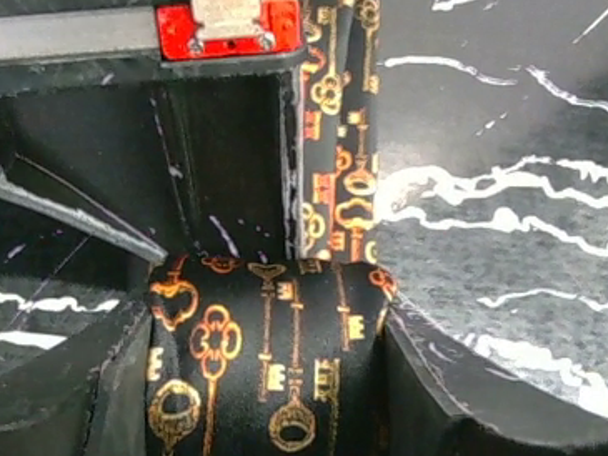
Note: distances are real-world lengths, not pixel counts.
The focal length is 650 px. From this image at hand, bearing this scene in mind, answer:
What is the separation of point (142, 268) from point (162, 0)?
9.7 cm

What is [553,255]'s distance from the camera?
196 mm

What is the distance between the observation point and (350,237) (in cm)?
18.1

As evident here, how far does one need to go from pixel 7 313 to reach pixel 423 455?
11.6 cm

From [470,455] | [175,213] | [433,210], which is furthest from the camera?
[433,210]

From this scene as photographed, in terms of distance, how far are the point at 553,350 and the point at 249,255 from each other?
9.7 cm

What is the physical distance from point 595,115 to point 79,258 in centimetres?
17.0

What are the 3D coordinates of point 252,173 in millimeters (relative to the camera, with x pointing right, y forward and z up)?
(-10, 126, 11)

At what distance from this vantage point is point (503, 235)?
0.20m

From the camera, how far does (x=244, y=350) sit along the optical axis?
0.12 metres

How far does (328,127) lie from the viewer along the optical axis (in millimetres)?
189

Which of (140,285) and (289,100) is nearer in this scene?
(289,100)

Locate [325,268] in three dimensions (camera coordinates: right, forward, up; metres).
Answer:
(0.004, 0.137, -0.008)

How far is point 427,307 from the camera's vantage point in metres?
0.18

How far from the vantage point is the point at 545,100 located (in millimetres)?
217

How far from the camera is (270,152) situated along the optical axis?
4.82 inches

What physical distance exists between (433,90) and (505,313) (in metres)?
0.07

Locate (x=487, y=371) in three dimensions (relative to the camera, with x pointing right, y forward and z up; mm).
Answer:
(26, 94, -20)

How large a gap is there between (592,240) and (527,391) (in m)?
0.13

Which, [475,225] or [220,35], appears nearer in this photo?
[220,35]

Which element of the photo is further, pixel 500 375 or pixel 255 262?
pixel 255 262

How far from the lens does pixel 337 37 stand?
198mm

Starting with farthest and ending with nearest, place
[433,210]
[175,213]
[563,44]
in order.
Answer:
[563,44] → [433,210] → [175,213]
